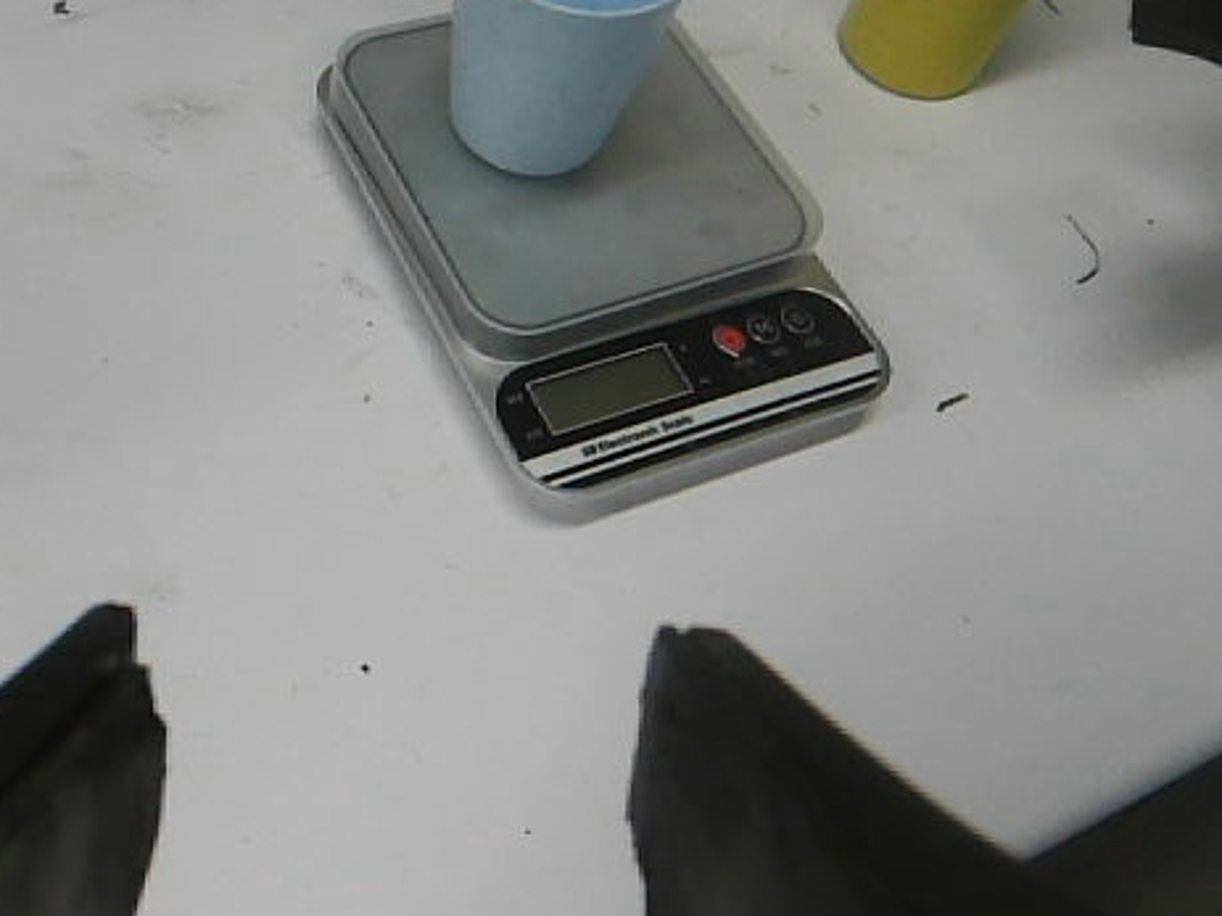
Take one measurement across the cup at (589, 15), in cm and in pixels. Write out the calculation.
Physical size ≈ 6.5 cm
Opposite edges: (455, 9), (669, 19)
Size in the image = sqrt((669 - 455)^2 + (19 - 9)^2) = 214 px
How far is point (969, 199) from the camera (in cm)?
53.4
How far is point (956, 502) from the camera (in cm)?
44.8
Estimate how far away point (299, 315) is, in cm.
45.4
